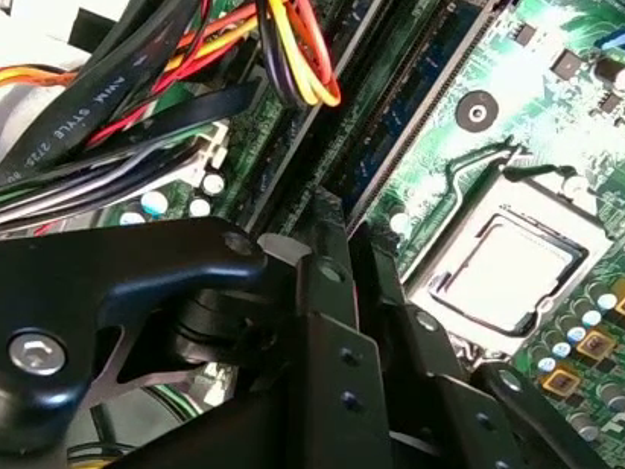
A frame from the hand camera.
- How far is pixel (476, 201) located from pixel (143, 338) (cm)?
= 11.3
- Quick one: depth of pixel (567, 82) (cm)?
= 17.0
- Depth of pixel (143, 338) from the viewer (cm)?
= 10.6
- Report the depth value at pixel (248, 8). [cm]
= 12.0
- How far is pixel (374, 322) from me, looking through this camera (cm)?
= 13.1
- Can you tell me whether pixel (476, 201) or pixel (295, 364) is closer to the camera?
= pixel (295, 364)
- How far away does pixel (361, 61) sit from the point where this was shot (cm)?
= 16.1
